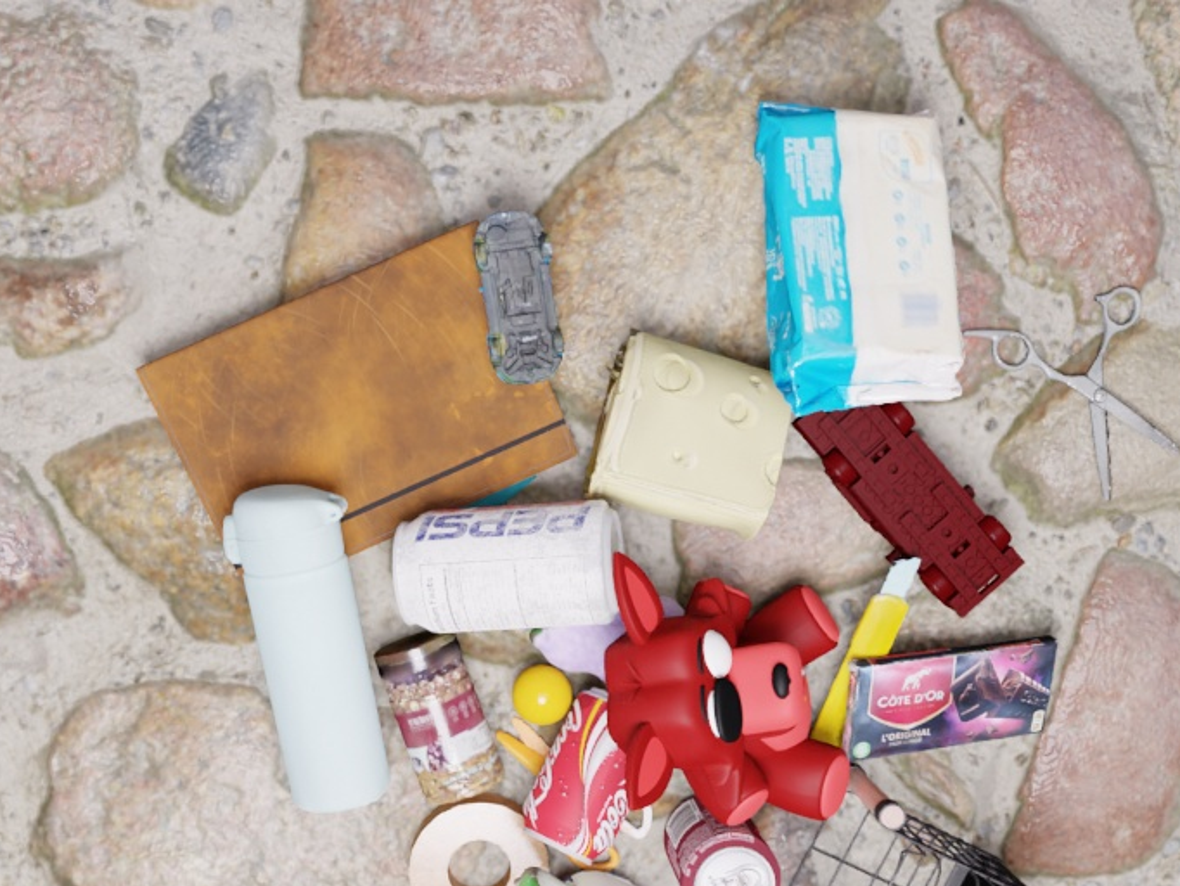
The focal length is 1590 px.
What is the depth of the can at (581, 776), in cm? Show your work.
Opposite edges: (606, 692), (535, 835)
True span across the line of sight: about 10.5 cm
Span in pixels = sqrt((606 - 535)^2 + (835 - 692)^2) = 160 px
Depth = focal length * true span / span in pixels = 1590 * 10.5 / 160 = 104.3 cm
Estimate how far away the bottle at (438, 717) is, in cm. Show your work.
Opposite edges: (410, 634), (469, 797)
True span across the line of sight: about 11.4 cm
Span in pixels = sqrt((469 - 410)^2 + (797 - 634)^2) = 173 px
Depth = focal length * true span / span in pixels = 1590 * 11.4 / 173 = 104.8 cm
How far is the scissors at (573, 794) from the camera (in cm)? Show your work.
Opposite edges: (521, 718), (582, 868)
True span across the line of sight: about 11.0 cm
Span in pixels = sqrt((582 - 521)^2 + (868 - 718)^2) = 162 px
Depth = focal length * true span / span in pixels = 1590 * 11.0 / 162 = 108.0 cm
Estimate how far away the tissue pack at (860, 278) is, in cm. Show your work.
Opposite edges: (833, 109), (860, 407)
True span across the line of sight: about 18.6 cm
Span in pixels = sqrt((860 - 833)^2 + (407 - 109)^2) = 299 px
Depth = focal length * true span / span in pixels = 1590 * 18.6 / 299 = 98.9 cm
